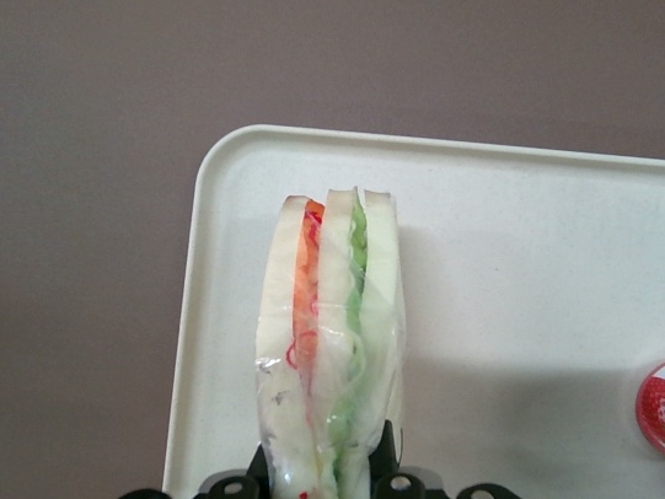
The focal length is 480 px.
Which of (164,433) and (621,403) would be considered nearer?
(621,403)

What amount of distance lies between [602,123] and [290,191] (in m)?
0.162

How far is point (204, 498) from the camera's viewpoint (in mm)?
100

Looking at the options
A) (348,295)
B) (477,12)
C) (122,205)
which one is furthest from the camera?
(122,205)

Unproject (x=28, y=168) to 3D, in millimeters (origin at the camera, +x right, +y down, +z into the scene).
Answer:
(-170, -45, 279)

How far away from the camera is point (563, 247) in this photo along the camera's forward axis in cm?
23.1

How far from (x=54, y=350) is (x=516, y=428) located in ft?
0.824

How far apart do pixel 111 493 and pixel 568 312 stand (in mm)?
261

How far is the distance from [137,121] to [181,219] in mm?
60

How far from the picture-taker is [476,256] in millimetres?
237

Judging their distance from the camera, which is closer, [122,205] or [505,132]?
[505,132]

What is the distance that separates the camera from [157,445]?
258 mm

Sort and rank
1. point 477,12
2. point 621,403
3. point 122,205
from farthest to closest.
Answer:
1. point 122,205
2. point 477,12
3. point 621,403

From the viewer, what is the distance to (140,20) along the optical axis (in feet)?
0.901

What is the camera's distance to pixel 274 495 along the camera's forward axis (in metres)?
0.112

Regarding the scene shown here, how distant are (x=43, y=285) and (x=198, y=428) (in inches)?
4.66

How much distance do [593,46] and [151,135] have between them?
9.31 inches

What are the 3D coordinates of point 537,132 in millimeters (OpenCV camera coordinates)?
(105, -60, 239)

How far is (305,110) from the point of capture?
0.845ft

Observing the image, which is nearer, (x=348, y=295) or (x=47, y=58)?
(x=348, y=295)

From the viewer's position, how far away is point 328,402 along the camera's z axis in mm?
120

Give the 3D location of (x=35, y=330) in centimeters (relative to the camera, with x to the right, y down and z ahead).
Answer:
(-16.5, 4.5, 27.2)

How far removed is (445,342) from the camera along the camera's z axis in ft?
0.775
